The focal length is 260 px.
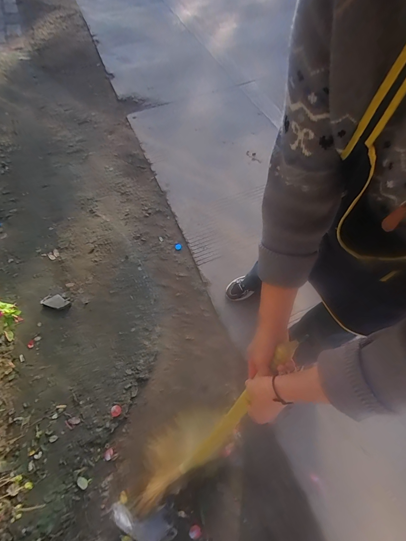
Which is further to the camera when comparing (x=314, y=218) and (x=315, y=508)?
(x=315, y=508)

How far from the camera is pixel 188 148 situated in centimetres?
181.1

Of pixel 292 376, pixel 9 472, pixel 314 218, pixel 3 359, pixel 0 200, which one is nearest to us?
pixel 314 218

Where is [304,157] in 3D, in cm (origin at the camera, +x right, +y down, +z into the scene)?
(12.4, -13.9, 31.8)

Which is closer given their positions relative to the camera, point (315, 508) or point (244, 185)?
point (315, 508)

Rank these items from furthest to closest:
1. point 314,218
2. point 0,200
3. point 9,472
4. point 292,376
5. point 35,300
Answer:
point 0,200 → point 35,300 → point 9,472 → point 292,376 → point 314,218

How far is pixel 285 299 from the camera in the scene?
47.5cm

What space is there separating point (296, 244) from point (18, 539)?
1.266 m

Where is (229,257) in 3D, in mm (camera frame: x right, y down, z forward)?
(139, -69, 1377)

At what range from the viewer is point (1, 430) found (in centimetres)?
102.6

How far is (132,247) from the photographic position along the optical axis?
1458 mm

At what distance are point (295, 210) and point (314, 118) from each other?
129mm

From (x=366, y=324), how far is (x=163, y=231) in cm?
112.0

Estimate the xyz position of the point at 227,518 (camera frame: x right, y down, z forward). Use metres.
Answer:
(0.084, 0.852, 0.927)

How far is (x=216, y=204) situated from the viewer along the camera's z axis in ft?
5.184

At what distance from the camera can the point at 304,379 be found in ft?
1.449

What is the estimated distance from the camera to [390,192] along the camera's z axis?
0.270 meters

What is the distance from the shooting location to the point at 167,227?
1.527m

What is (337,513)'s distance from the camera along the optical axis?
3.248 feet

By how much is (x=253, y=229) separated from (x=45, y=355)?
1156 mm

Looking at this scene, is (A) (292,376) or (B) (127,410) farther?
(B) (127,410)

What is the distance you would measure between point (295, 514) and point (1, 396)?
47.54 inches

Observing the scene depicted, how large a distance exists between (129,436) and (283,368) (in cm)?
84.1
